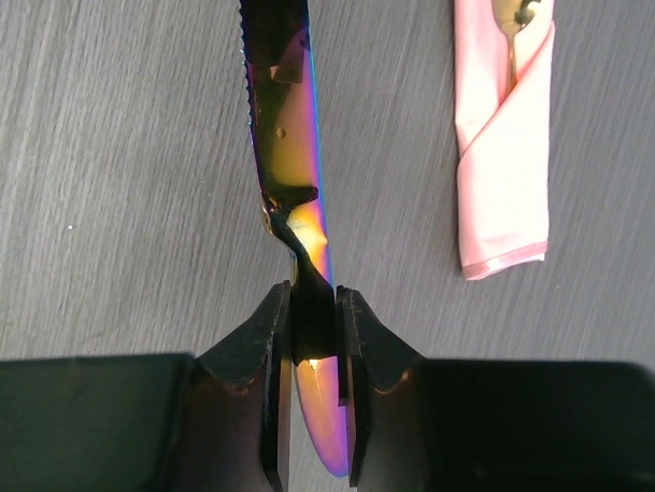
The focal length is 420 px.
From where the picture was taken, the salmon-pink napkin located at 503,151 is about 301 mm away.
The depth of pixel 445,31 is 291 mm.
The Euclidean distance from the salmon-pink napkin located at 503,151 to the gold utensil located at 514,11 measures 93 mm.
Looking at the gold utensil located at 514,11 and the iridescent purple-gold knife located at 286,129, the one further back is the gold utensil.
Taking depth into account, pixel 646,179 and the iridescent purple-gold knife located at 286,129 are 425 mm apart.
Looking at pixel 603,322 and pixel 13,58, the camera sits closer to pixel 13,58.
